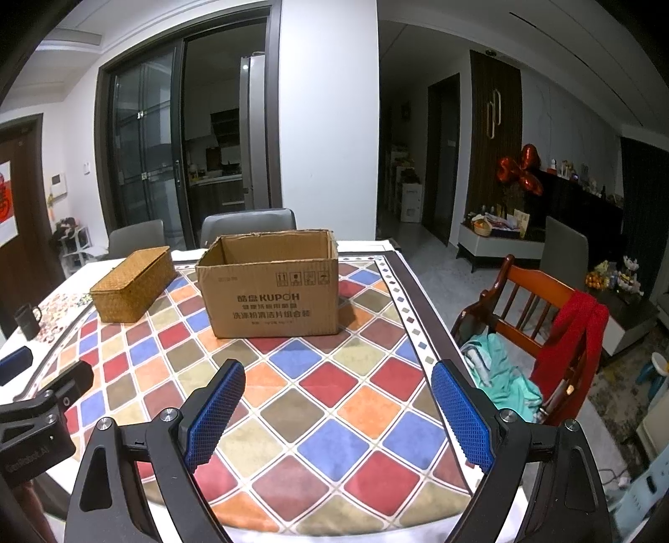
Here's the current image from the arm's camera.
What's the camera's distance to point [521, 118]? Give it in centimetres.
175.8
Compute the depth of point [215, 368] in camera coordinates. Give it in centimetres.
37.9
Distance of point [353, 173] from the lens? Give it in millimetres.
1454
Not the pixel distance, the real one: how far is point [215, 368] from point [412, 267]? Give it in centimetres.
219.2
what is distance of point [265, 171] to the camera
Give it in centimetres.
149.2
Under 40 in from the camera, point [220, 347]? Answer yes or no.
yes
